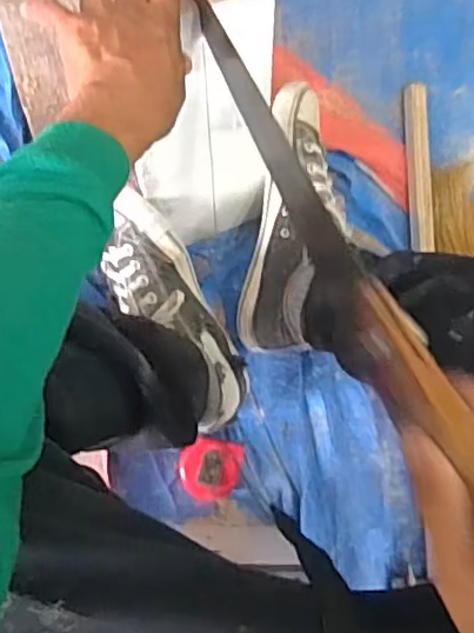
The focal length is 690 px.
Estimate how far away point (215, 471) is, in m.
0.715
